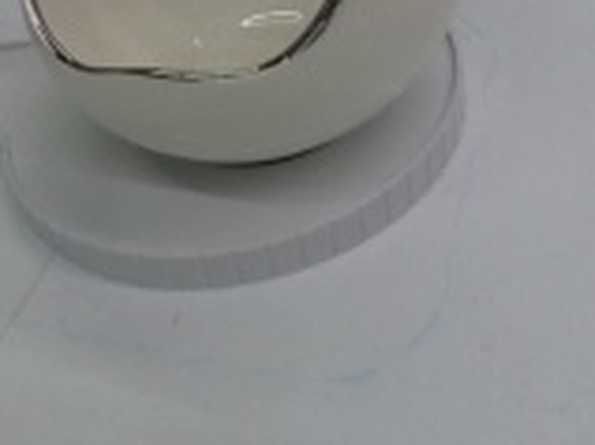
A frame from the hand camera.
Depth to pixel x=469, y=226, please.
261 mm.
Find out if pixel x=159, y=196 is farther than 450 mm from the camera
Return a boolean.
False
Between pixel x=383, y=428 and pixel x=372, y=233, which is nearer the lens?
Pixel x=383, y=428.
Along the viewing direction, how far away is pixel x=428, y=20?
239 mm.
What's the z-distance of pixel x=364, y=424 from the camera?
216 mm.
